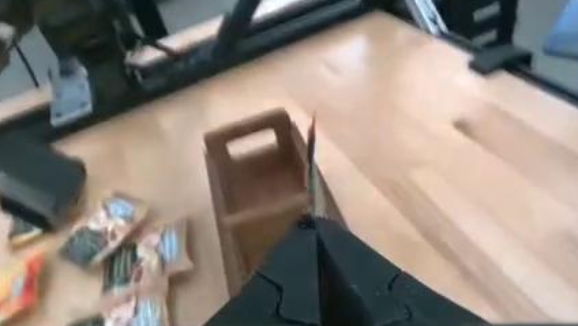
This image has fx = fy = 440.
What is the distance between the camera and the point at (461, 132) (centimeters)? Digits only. 38.4
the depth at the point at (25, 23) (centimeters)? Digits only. 19.9
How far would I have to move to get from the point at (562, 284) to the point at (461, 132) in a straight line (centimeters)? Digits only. 15.1
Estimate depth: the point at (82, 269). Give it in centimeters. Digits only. 34.9
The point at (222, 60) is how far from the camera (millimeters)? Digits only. 542
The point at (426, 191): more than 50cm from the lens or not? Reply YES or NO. NO
